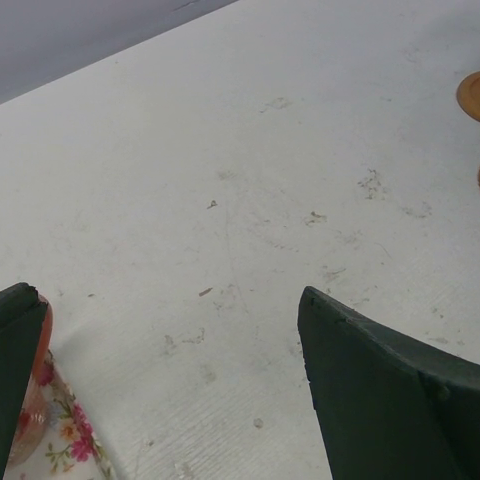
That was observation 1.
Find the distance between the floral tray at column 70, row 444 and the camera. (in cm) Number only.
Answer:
30.3
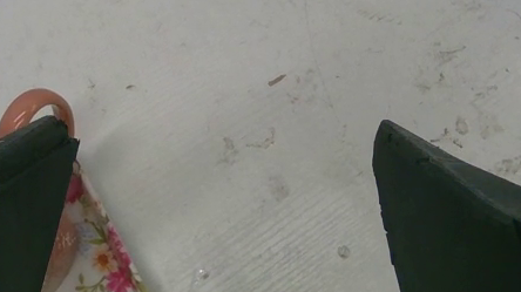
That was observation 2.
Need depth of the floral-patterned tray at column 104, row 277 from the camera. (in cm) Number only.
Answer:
28.3
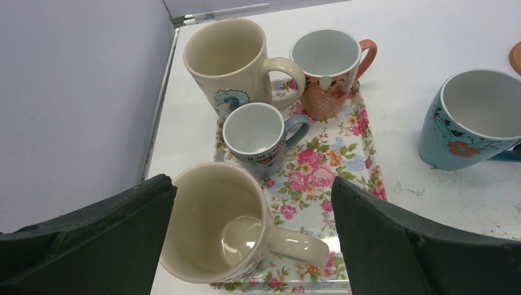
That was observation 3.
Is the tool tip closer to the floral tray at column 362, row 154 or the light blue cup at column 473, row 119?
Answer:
floral tray
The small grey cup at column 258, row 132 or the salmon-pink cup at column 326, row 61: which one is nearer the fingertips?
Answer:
small grey cup
